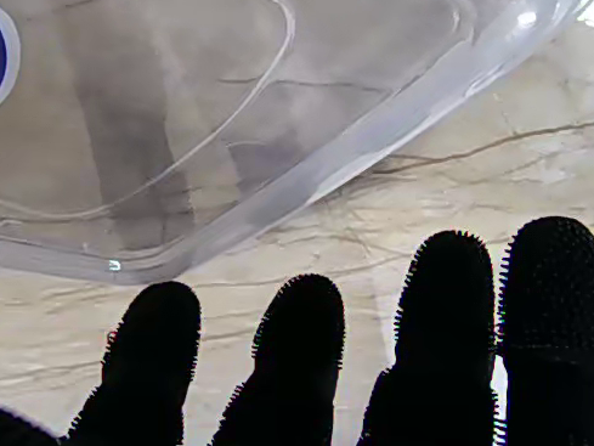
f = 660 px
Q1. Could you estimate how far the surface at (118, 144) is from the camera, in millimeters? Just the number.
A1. 142

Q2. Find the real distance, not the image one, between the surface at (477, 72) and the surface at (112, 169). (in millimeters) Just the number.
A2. 84

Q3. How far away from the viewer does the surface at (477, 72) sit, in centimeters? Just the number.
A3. 14.2

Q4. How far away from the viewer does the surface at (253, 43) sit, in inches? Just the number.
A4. 4.8

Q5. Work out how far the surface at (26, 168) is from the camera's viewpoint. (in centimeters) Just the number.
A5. 14.4

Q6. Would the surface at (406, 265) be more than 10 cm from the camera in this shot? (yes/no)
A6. yes

